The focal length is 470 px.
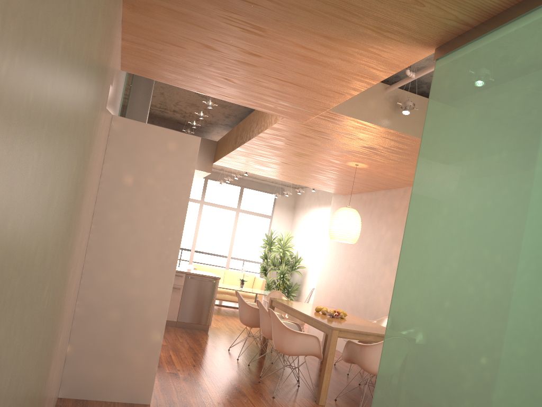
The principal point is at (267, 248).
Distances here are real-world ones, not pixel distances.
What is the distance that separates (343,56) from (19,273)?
2.23 meters

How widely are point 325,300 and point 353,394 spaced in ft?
11.5

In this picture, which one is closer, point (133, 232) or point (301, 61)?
point (301, 61)

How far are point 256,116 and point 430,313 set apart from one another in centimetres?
429

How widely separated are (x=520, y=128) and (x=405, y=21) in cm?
80

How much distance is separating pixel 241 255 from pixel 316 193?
108 inches

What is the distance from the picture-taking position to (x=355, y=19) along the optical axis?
226 cm

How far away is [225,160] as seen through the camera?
7.69 m

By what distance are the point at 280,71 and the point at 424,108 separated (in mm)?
2040

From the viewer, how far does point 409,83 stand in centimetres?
478

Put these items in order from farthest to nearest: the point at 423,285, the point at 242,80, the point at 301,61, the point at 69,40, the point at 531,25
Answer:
the point at 242,80
the point at 301,61
the point at 423,285
the point at 531,25
the point at 69,40

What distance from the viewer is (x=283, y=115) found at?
4036 millimetres

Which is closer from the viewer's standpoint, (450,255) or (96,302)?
(450,255)

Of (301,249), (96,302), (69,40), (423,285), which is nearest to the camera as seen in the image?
(69,40)

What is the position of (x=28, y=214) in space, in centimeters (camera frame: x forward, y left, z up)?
(104, 53, 8)

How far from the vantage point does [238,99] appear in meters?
3.84

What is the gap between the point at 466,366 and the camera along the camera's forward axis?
1824 millimetres

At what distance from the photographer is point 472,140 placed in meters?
2.03

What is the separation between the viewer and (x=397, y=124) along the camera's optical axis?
4444 mm

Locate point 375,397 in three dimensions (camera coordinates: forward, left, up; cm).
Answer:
(236, -54, -75)

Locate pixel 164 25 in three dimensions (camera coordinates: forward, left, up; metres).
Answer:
(2.73, 0.60, 1.30)

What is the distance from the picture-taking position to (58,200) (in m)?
1.49
